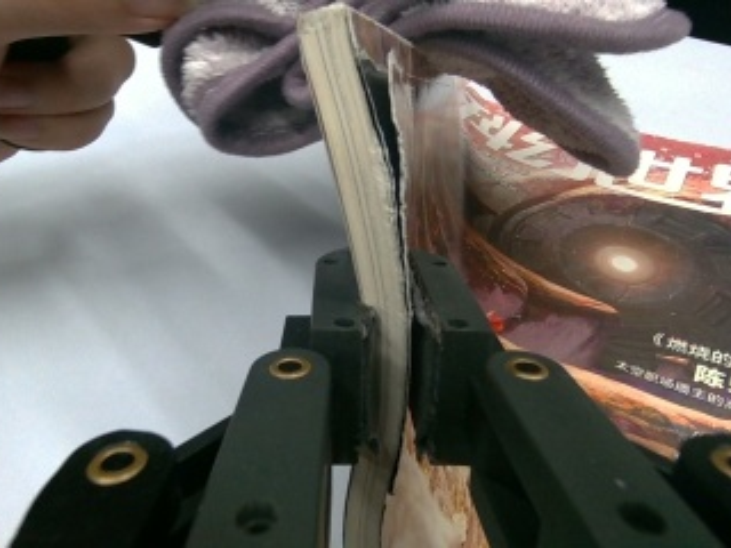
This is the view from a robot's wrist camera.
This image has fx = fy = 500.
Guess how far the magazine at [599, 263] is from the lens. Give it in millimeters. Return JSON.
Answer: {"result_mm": 194}
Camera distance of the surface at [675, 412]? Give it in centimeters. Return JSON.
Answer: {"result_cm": 14.8}
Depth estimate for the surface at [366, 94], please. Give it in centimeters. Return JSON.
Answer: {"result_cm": 7.7}
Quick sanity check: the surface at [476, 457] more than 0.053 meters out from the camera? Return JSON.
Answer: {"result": true}
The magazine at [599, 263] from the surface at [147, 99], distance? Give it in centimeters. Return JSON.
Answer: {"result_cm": 27.9}
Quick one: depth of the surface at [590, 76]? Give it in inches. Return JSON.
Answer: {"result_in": 4.6}
